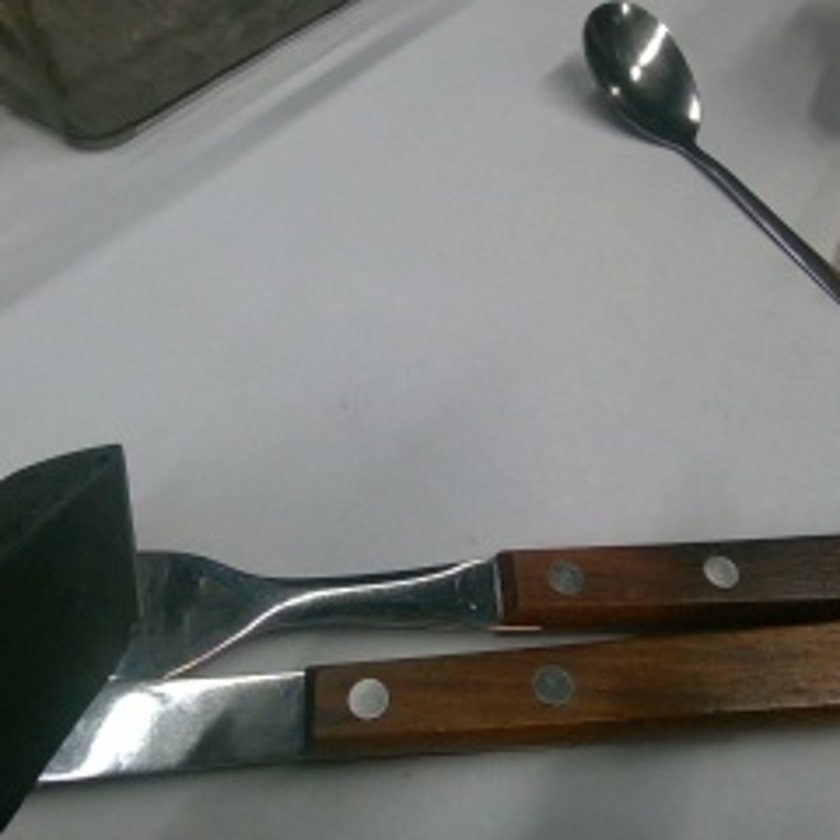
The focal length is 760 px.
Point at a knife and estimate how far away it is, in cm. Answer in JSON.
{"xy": [554, 694], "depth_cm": 11.3}
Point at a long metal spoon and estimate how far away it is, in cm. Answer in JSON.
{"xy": [638, 61], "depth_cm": 22.1}
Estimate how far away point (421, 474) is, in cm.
14.8
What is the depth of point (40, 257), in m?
0.177
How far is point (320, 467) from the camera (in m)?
0.147
